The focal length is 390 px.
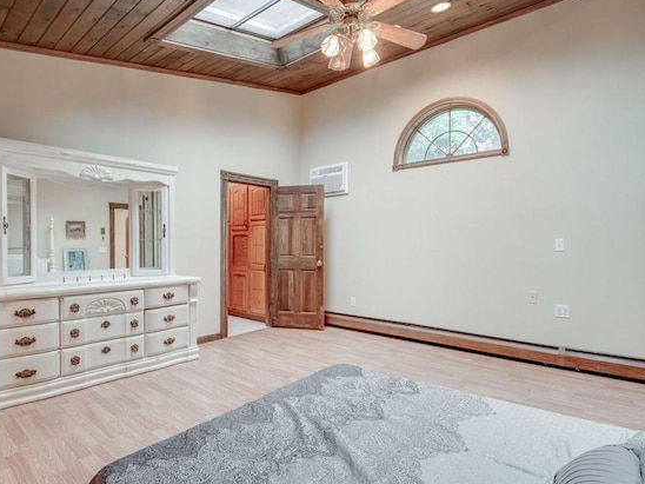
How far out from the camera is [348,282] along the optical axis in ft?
17.7

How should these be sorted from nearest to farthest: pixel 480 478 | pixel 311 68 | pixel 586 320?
pixel 480 478
pixel 586 320
pixel 311 68

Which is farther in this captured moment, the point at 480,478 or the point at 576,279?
the point at 576,279

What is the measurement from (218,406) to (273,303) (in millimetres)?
2706

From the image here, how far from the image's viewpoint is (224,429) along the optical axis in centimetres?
133

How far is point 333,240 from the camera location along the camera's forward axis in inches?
219

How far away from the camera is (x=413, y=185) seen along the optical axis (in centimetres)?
477

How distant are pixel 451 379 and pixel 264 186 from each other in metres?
3.42

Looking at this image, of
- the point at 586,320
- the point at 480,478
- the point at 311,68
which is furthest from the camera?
the point at 311,68

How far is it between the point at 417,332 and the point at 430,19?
3.30 meters

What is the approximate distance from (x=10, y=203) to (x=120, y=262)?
105cm

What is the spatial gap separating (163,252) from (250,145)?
1.93 metres

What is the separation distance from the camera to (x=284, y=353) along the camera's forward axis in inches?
165

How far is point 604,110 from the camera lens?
3627mm

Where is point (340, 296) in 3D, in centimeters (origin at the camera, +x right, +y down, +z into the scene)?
(25, 76, 547)

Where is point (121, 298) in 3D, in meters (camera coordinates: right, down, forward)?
(-1.79, 0.51, 3.42)

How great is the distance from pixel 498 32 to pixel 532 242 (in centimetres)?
217

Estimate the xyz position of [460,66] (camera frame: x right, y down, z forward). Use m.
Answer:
(1.50, -1.90, 4.41)

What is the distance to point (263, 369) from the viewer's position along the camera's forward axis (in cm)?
367

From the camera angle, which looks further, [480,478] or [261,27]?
[261,27]

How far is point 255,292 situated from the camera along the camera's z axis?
6.27m

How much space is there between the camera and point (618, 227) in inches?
139

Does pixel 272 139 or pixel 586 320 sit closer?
pixel 586 320
